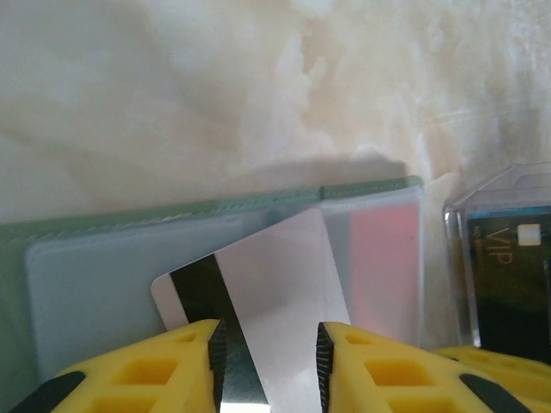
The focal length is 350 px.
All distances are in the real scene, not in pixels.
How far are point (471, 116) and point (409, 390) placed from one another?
0.189 m

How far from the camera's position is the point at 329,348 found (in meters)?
0.078

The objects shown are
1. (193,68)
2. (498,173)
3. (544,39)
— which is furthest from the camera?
(544,39)

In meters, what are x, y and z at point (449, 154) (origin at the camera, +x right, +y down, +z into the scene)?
(0.093, -0.028, 0.188)

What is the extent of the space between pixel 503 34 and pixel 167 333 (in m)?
0.263

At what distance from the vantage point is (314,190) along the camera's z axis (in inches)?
5.12

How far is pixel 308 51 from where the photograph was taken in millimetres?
127

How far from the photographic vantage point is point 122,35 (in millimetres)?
89

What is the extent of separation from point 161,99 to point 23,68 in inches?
1.24

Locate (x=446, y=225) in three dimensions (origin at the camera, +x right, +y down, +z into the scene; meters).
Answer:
(0.092, 0.010, 0.188)

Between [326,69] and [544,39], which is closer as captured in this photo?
[326,69]

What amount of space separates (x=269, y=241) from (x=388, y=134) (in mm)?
87

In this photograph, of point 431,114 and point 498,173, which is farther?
point 498,173

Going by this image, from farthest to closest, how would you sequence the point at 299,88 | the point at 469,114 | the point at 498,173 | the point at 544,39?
the point at 544,39 → the point at 498,173 → the point at 469,114 → the point at 299,88

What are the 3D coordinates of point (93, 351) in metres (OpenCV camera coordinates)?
(-0.046, 0.037, 0.087)

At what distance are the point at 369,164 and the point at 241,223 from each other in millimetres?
70

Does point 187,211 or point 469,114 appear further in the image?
point 469,114

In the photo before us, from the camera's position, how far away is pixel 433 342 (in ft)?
0.605

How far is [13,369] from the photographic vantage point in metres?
0.077

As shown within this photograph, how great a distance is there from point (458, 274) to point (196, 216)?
6.36 inches

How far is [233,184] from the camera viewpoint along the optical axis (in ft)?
0.361

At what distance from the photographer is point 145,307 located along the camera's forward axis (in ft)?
0.308

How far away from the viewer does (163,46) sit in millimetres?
95
